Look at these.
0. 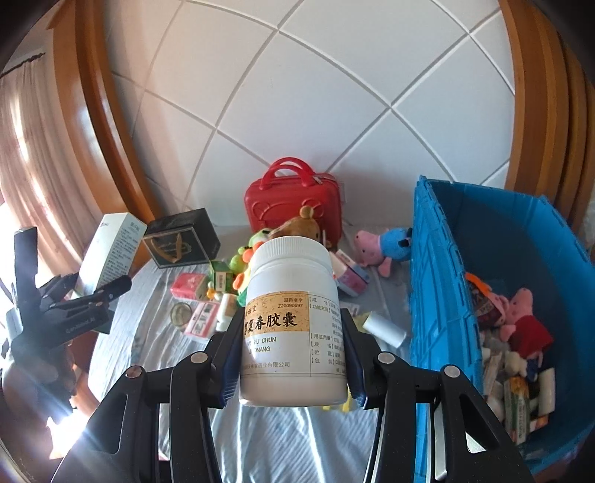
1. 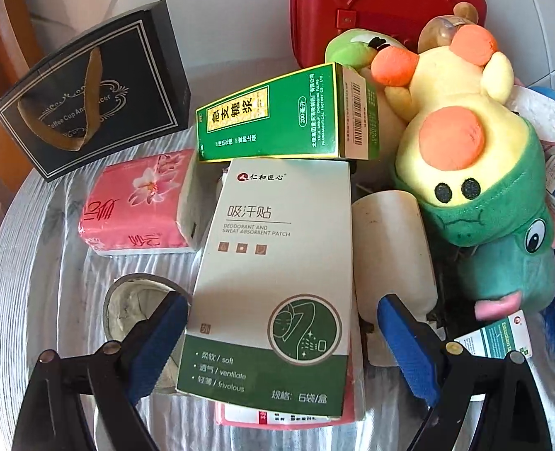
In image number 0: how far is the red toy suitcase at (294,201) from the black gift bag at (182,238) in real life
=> roughly 0.402 m
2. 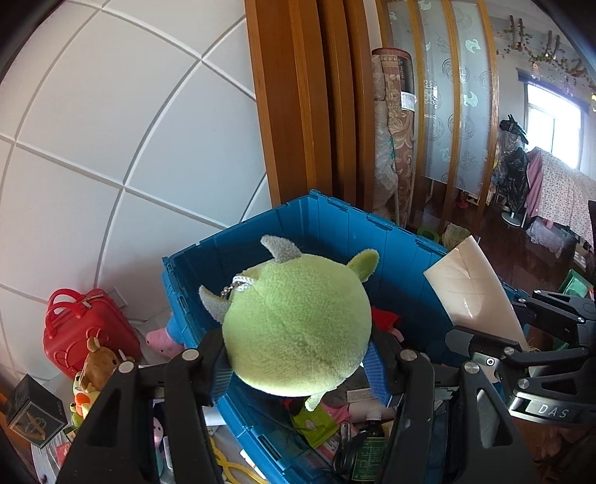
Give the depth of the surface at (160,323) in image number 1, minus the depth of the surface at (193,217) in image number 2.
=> -0.585 m
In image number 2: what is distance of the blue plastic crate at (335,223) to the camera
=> roughly 0.552 m
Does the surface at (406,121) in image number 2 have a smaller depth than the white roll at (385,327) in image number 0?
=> no
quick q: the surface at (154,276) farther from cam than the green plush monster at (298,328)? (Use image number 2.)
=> yes
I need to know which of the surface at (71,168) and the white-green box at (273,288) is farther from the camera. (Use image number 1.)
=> the surface at (71,168)
